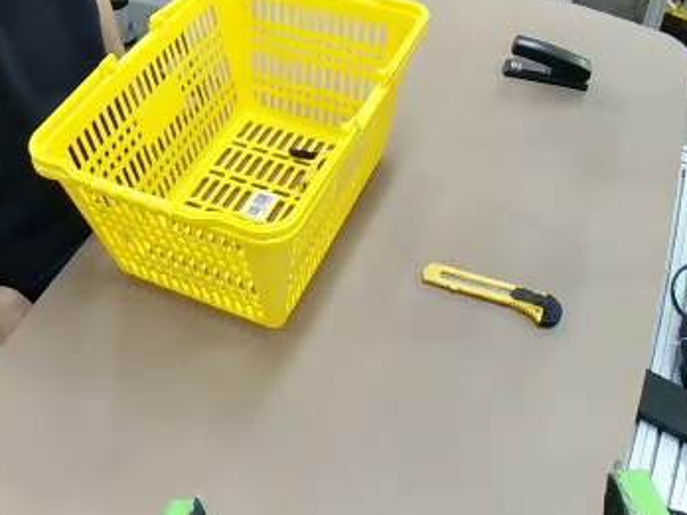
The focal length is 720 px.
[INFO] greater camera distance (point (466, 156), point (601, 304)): point (466, 156)
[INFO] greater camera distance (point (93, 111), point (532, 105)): point (532, 105)
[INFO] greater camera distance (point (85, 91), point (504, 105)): point (504, 105)
